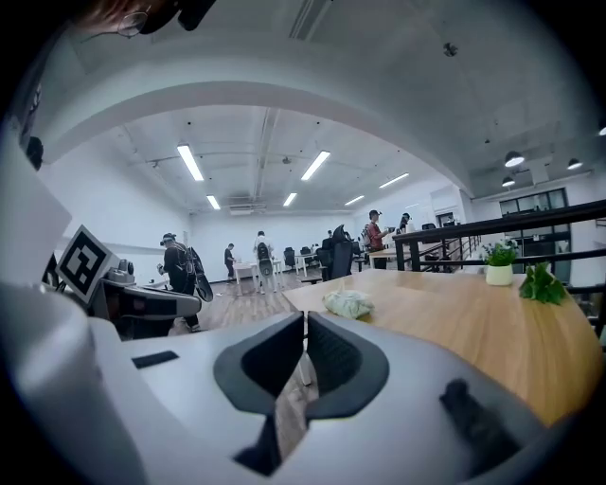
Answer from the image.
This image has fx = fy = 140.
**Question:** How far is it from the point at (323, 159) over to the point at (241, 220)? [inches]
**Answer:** About 171.6in

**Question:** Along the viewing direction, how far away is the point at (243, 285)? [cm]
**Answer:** About 457.2cm

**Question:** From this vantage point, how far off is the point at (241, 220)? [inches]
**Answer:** About 226.8in

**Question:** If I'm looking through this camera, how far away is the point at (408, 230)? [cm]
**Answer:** About 185.8cm

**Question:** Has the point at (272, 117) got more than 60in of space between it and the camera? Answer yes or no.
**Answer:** Yes

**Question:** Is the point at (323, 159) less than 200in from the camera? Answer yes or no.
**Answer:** Yes

